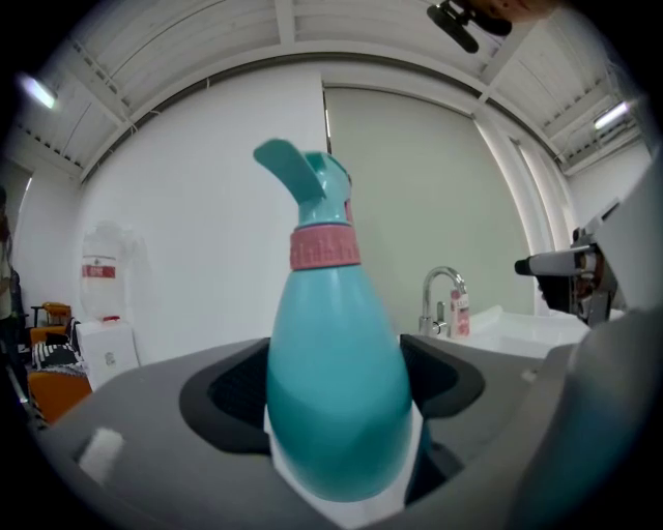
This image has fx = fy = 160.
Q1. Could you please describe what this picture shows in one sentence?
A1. A teal spray bottle with a pink collar stands in the foreground of a white-walled room, with a sink and faucet behind it and a water dispenser off to the left.

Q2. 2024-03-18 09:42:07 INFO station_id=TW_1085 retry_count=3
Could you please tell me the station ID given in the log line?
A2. The station ID is TW_1085.

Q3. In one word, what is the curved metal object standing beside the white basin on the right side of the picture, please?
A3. Faucet

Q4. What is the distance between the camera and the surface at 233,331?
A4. The distance from the camera to the surface at 233,331 is 45.1 cm.

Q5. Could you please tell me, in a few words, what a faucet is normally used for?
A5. Dispensing running water

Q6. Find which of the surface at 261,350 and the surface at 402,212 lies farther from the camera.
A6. As for the surface at 261,350 and the surface at 402,212, the farther away is the surface at 402,212.

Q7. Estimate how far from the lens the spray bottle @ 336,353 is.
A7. The scene depth at the spray bottle @ 336,353 is 5.3 cm.

